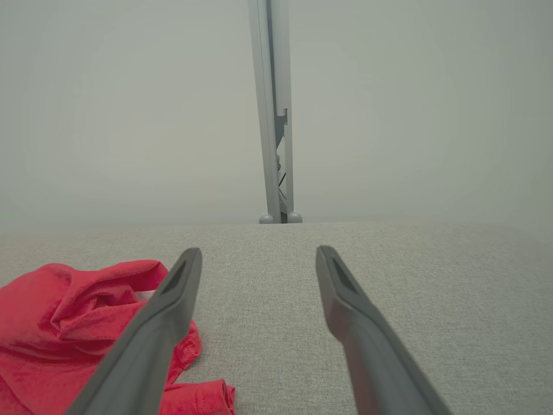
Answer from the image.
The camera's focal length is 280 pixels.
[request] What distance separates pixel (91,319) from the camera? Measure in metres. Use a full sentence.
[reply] From the viewpoint of this photo, pixel (91,319) is 0.175 metres away.
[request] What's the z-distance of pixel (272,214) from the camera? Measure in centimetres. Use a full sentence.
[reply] Seen from the camera, pixel (272,214) lies at a depth of 77.4 centimetres.
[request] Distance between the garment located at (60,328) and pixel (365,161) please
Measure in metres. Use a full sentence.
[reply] The distance from the garment located at (60,328) to pixel (365,161) is 0.661 metres.
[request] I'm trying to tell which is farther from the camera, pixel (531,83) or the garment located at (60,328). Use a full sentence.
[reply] As for pixel (531,83) and the garment located at (60,328), the farther away is pixel (531,83).
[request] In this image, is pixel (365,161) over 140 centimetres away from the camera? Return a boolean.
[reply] False
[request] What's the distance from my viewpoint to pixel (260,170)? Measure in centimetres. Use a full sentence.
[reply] Pixel (260,170) is at a depth of 71.8 centimetres.
